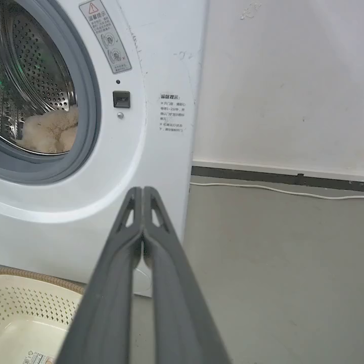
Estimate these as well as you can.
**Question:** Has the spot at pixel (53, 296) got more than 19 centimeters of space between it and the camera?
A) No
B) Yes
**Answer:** B)

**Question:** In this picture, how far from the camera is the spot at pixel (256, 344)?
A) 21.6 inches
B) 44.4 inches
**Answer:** A)

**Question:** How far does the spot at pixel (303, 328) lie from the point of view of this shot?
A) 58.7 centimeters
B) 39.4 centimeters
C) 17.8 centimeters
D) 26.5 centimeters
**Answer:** A)

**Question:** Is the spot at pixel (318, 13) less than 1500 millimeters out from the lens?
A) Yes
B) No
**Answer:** A)

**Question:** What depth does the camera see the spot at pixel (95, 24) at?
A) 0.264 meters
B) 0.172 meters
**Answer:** A)

